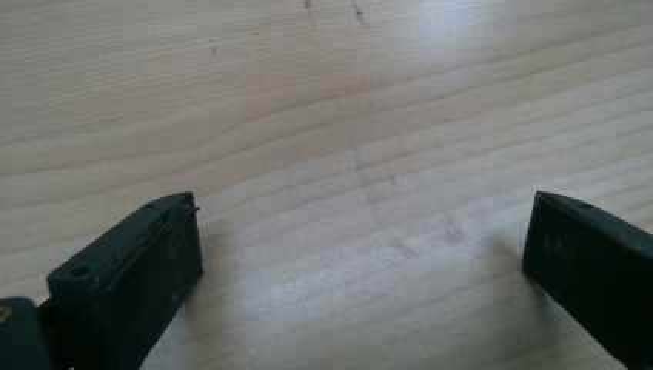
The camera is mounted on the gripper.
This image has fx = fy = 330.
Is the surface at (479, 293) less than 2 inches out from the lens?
No.
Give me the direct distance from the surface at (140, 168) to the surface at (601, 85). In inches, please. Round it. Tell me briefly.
~7 inches
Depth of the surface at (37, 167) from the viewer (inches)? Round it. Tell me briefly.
The depth is 4 inches.
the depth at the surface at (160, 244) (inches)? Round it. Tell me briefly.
I'd estimate 3 inches.
